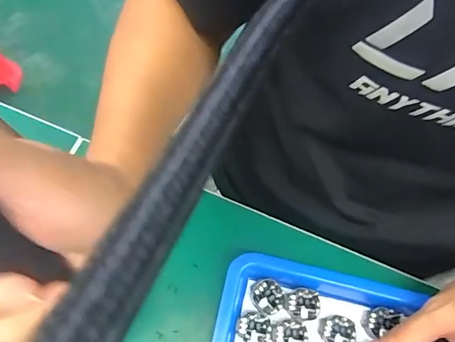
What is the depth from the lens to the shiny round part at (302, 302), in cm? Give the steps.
Opposite edges: (285, 304), (320, 304)
Actual size across the view ≈ 2.8 cm
Size in pixels = 320 - 285 = 35 px
Focal length ≈ 420 px
Depth = focal length · actual size / size in pixels = 420 · 2.8 / 35 = 33.6 cm
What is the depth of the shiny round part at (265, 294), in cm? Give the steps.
Opposite edges: (267, 278), (267, 314)
Actual size across the view ≈ 2.9 cm
Size in pixels = 314 - 278 = 36 px
Depth = focal length · actual size / size in pixels = 420 · 2.9 / 36 = 33.8 cm
